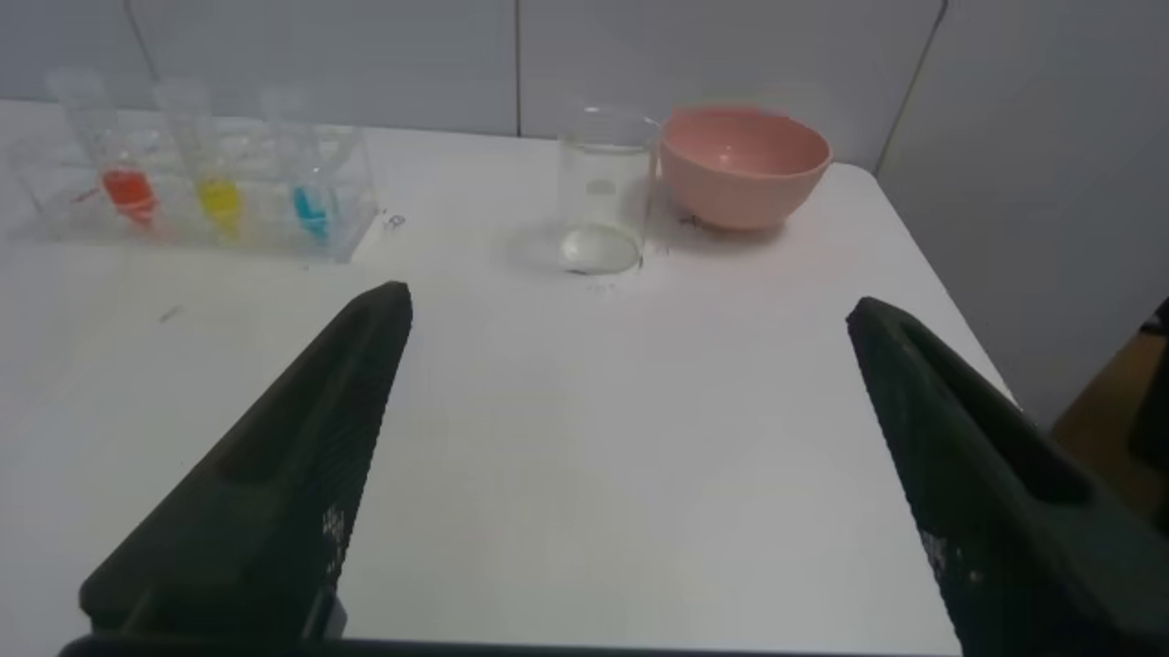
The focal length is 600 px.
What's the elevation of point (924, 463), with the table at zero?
206 millimetres
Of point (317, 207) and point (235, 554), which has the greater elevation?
Point (235, 554)
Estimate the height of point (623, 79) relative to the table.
70 millimetres
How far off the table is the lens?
282 millimetres
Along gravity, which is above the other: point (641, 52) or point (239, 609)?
Point (239, 609)
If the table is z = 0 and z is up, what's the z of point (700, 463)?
0 millimetres
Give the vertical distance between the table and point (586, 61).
85 millimetres
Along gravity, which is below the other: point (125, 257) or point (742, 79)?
Point (125, 257)
